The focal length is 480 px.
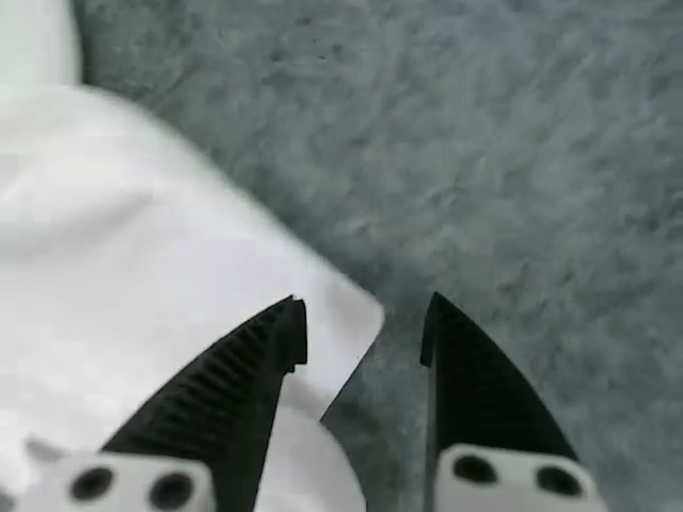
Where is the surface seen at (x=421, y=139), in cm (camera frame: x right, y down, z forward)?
(2.3, -2.9, 13.0)

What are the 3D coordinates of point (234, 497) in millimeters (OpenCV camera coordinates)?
(-17, 42, 82)

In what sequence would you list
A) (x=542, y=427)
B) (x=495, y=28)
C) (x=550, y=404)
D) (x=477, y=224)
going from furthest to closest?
(x=550, y=404) > (x=477, y=224) > (x=495, y=28) > (x=542, y=427)

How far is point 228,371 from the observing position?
0.332ft

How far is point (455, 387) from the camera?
0.095 m

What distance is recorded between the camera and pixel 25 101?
0.127m

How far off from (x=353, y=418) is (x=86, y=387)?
9.4 cm

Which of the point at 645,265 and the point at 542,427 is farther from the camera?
the point at 645,265

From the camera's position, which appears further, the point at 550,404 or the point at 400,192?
the point at 550,404

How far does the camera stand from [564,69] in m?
0.122

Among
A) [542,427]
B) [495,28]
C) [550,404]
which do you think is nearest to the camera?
[542,427]

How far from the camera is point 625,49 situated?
0.120m

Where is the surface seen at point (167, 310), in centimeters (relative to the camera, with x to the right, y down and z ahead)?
(-5.4, 2.0, 15.5)

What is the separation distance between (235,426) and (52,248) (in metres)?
0.094

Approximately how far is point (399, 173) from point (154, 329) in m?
0.093

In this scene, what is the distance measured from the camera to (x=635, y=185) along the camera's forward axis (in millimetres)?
135

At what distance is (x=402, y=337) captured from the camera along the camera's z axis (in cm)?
15.8

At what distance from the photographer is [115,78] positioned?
12.5 cm

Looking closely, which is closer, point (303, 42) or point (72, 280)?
point (303, 42)

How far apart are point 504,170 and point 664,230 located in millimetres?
52

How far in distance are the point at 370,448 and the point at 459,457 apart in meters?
0.114

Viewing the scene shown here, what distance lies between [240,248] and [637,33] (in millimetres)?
118

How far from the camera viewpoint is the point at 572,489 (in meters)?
0.071
